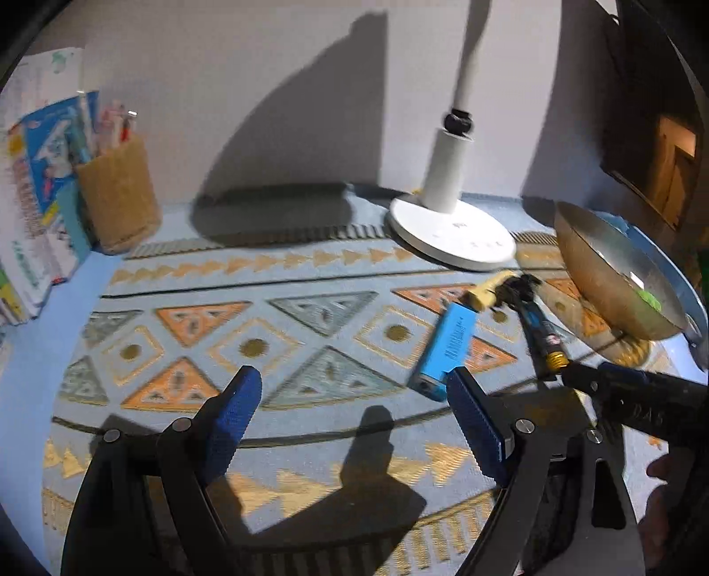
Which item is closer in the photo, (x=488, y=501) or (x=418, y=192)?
(x=488, y=501)

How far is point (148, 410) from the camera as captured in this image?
0.120 meters

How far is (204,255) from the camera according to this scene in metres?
0.234

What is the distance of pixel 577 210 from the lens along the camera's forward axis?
30.5 centimetres

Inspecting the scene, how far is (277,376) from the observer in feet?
0.503

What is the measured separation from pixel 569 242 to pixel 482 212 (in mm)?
134

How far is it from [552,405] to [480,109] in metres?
0.373

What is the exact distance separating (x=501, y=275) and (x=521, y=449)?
21.4 centimetres

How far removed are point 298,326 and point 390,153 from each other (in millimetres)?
269

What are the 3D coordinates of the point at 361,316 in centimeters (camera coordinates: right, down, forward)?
(0.8, 1.5, 19.7)

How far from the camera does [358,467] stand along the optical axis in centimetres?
11.9

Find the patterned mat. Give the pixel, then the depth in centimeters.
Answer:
(265,336), 17.4 centimeters

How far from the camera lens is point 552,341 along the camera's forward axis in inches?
6.73

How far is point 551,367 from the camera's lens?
0.162 m

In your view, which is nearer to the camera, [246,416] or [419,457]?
[246,416]

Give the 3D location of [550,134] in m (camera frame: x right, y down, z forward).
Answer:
(0.347, -0.282, 0.316)

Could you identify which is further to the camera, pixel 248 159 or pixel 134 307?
pixel 248 159

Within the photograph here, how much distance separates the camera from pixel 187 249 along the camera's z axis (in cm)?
23.9

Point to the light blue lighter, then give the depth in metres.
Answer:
(446, 350), 0.164 metres
